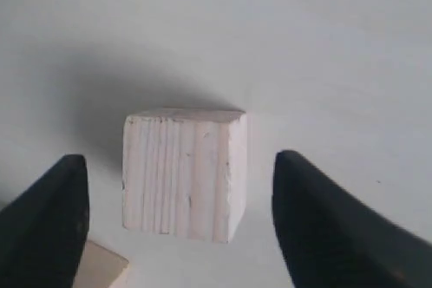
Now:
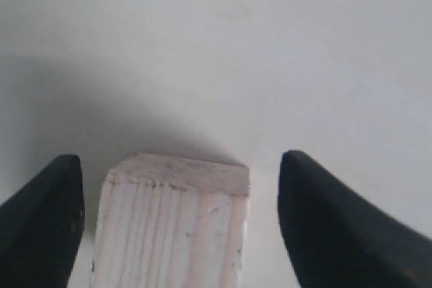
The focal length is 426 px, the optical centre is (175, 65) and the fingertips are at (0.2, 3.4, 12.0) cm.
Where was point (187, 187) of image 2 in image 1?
[184, 119]
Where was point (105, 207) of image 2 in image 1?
[128, 140]
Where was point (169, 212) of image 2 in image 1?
[173, 140]
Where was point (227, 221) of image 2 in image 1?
[216, 142]
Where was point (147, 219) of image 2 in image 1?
[158, 146]
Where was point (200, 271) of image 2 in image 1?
[200, 181]
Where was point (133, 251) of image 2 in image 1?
[150, 171]
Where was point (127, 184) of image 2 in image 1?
[141, 122]
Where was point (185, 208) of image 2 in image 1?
[184, 135]
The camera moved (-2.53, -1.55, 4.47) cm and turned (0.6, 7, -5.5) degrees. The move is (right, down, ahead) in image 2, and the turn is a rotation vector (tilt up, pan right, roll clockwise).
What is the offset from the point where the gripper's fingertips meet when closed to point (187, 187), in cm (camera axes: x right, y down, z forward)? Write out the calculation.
In image 1: (184, 119)
Lens distortion: small
With the camera's turn undone = (184, 119) rotated by (-0.6, -7, 5.5) degrees = (126, 122)
Disparity in y = 122 - 187 = -65 px
Pixels from centre = 122 - 65 = 57 px
Depth = (focal length × move down - pixels from centre × move ahead) / disparity = (426 × (-1.55) - 57 × 4.47) / (-65) = (-660.3 - 254.79) / (-65) = -915.09 / (-65) = 14.1 cm
Right of the camera = (x - centre x) × depth / focal length = (187 - 175) × 14.1 / 426 = 0.4 cm
Down from the camera = (y - centre y) × depth / focal length = (187 - 65) × 14.1 / 426 = 4.0 cm
From the fingertips = (right, down, depth) - fingertips = (0.4, 4.0, 14.1) - (0.2, 3.4, 12.0) = (0.2, 0.6, 2.1) cm
Between the fingers? no
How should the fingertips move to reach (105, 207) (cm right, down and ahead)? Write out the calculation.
In image 1: (128, 140)
Lens distortion: small
With the camera's turn undone = (128, 140) rotated by (-0.6, -7, 5.5) degrees = (67, 139)
Disparity in y = 139 - 207 = -68 px
Pixels from centre = 139 - 65 = 74 px
Depth = (focal length × move down - pixels from centre × move ahead) / disparity = (426 × (-1.55) - 74 × 4.47) / (-68) = (-660.3 - 330.78) / (-68) = -991.08 / (-68) = 14.6 cm
Right of the camera = (x - centre x) × depth / focal length = (105 - 175) × 14.6 / 426 = -2.4 cm
Down from the camera = (y - centre y) × depth / focal length = (207 - 65) × 14.6 / 426 = 4.9 cm
From the fingertips = (right, down, depth) - fingertips = (-2.4, 4.9, 14.6) - (0.2, 3.4, 12.0) = (-2.6, 1.5, 2.6) cm
Between the fingers? no
